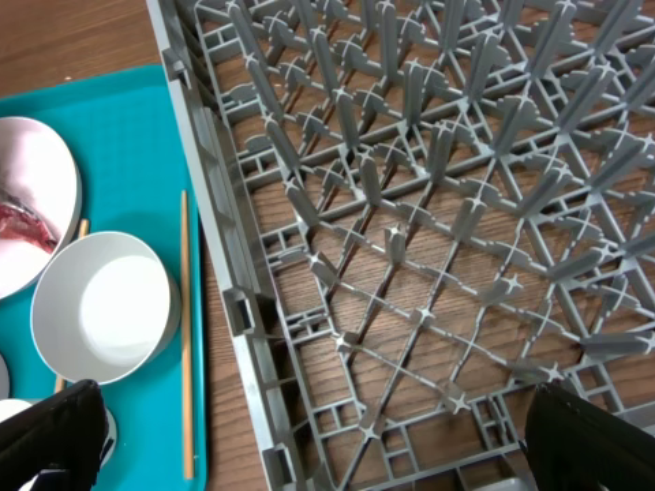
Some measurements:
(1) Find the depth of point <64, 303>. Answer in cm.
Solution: 36.7 centimetres
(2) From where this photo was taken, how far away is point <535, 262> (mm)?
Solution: 329 millimetres
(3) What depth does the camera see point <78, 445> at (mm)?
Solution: 84 millimetres
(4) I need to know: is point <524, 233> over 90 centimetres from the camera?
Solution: no
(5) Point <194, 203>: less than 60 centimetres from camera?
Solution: yes
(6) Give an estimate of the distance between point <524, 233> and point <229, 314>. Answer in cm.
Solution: 23.0 centimetres
